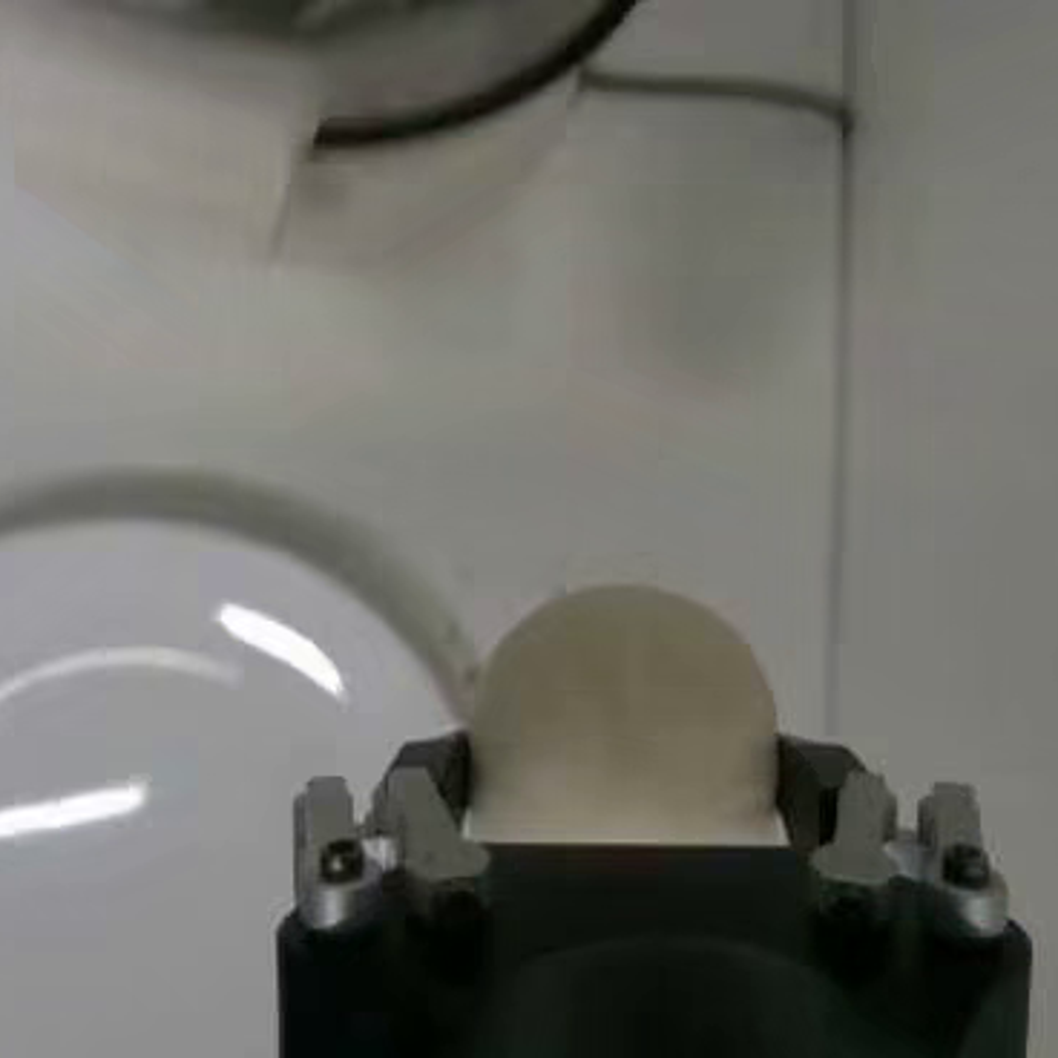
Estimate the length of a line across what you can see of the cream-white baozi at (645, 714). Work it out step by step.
Physical size: about 7.0 cm
Edge pixels: (472, 714), (774, 714)
Size in pixels = 774 - 472 = 302 px
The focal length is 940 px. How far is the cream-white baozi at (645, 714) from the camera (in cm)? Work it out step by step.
Distance from the camera = focal length * physical size / size in pixels = 940 * 7.0 / 302 = 21.8 cm
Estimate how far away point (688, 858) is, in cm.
16.3
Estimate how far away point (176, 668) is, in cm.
41.4
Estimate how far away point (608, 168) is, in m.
0.480
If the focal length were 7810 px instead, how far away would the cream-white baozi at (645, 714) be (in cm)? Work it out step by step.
Distance from the camera = focal length * physical size / size in pixels = 7810 * 7.0 / 302 = 181.0 cm
